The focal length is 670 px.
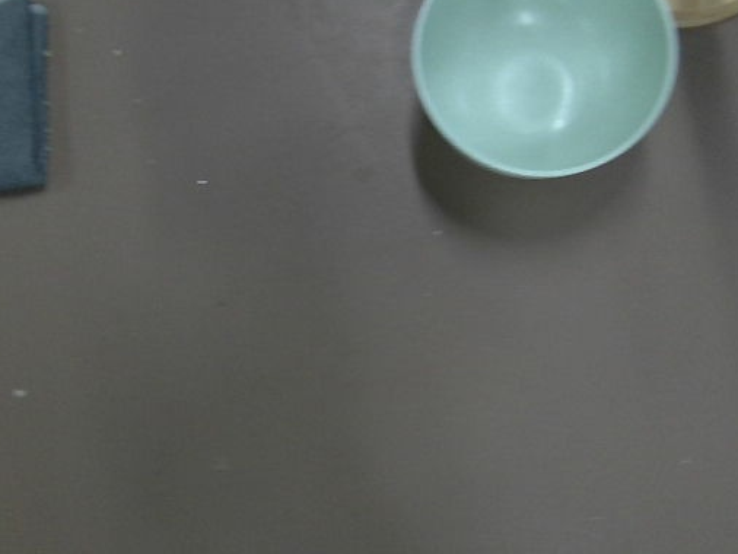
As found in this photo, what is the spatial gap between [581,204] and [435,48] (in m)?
0.123

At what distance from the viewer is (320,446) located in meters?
0.385

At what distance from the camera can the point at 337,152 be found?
0.403 meters

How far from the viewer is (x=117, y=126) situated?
415 mm

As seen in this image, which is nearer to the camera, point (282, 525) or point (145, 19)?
point (282, 525)

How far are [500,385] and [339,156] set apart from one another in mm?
164

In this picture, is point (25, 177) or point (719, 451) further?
point (25, 177)

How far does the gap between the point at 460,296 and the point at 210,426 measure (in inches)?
6.37

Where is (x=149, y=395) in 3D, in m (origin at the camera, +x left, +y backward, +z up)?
(0.128, -0.395, -0.069)

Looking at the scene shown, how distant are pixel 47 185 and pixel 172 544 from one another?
0.741ft

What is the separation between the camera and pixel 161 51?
0.418m

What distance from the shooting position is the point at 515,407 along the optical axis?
37.9 centimetres

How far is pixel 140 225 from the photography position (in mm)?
407

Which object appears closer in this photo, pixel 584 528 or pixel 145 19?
pixel 584 528

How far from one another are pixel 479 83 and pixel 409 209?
0.272 ft

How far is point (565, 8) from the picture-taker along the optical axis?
1.249 ft

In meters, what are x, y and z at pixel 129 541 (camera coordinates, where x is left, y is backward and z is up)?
(0.136, -0.387, -0.150)

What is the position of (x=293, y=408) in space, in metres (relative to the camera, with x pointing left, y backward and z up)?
(0.043, -0.389, -0.076)

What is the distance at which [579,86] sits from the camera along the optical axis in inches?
15.22

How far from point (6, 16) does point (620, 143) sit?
0.372 meters

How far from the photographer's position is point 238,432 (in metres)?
0.390
